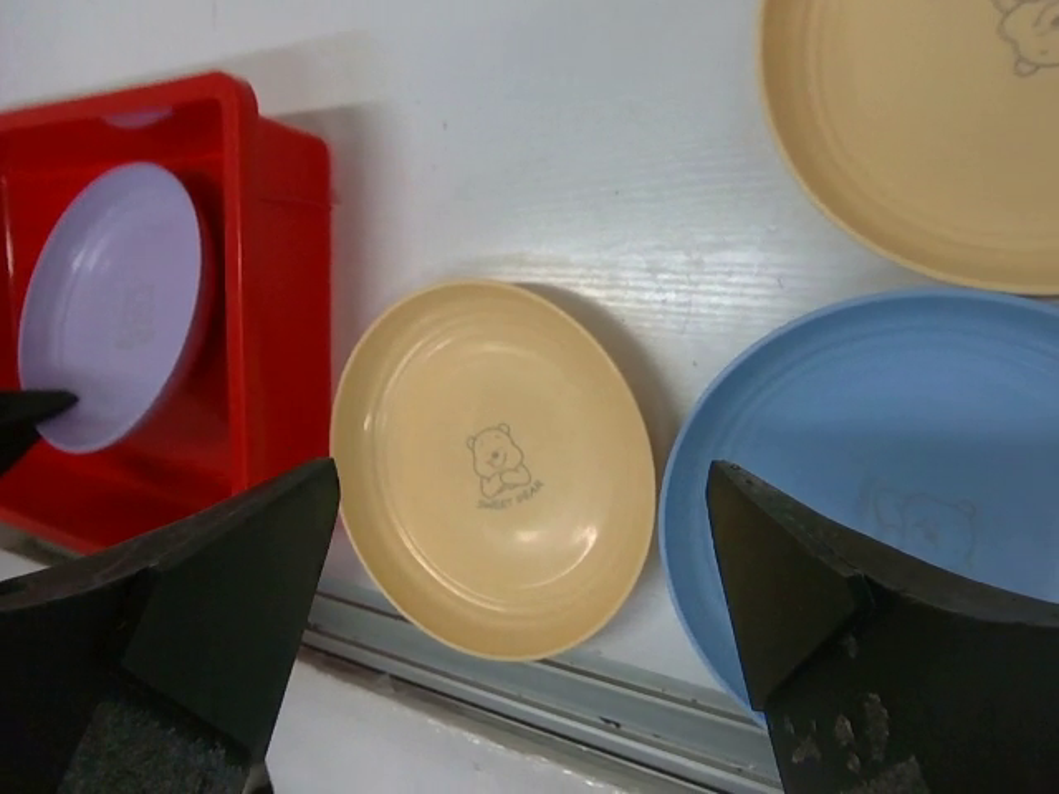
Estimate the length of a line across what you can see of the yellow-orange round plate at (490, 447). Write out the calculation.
Physical size: about 19.6 cm
Opposite edges: (466, 283), (522, 659)
Apparent size = sqrt((522 - 466)^2 + (659 - 283)^2) = 380 px
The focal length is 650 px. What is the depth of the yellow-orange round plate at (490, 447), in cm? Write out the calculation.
Distance = focal length * physical size / apparent size = 650 * 19.6 / 380 = 33.5 cm
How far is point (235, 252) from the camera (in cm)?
34.4
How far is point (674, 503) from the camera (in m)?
0.289
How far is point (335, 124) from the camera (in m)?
0.392
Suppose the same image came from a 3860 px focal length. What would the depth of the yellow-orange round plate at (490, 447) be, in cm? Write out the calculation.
Distance = focal length * physical size / apparent size = 3860 * 19.6 / 380 = 199.1 cm
